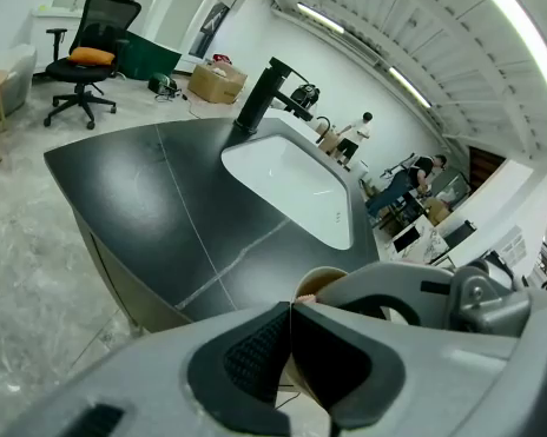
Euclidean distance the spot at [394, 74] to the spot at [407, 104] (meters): 0.8
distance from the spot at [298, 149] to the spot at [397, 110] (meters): 4.5
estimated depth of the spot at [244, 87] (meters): 3.4
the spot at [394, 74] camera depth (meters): 2.6
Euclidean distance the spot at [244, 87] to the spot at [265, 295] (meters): 4.5
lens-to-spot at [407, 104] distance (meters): 3.0
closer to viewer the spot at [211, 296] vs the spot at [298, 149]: spot at [211, 296]
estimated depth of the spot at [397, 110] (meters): 3.2
